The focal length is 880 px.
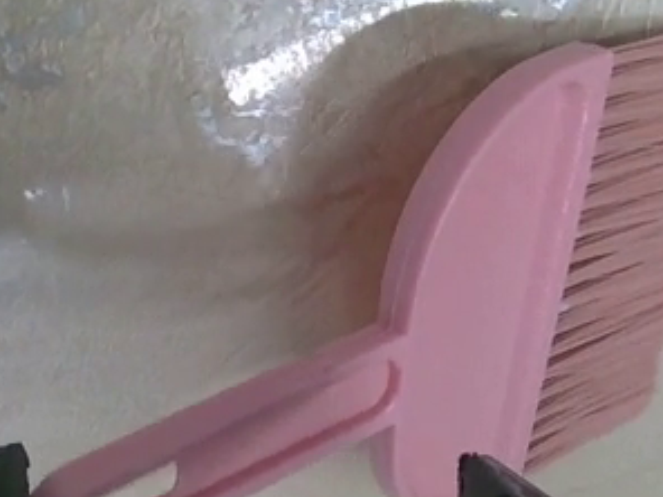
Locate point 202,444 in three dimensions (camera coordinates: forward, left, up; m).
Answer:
(0.148, 0.022, -0.034)

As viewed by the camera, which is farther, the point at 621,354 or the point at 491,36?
the point at 621,354

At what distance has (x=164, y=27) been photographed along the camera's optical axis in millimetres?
176

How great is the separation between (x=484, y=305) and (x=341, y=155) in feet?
0.158

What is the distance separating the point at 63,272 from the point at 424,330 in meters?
0.080

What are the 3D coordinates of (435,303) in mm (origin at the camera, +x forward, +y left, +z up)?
(190, -22, -12)

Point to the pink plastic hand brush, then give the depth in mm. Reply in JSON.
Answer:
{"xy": [498, 294], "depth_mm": 207}

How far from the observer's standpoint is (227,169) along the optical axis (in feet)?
0.636

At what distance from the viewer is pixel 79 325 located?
19.9 cm

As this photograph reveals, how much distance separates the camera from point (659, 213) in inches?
9.46

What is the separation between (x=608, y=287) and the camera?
0.244 metres

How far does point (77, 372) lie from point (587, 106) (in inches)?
5.15

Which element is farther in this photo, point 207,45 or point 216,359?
point 216,359

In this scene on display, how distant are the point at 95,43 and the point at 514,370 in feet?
0.424

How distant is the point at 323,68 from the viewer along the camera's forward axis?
191 mm

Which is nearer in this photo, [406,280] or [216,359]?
[406,280]

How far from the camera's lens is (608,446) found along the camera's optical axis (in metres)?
0.279

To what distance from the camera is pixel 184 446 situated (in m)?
0.145
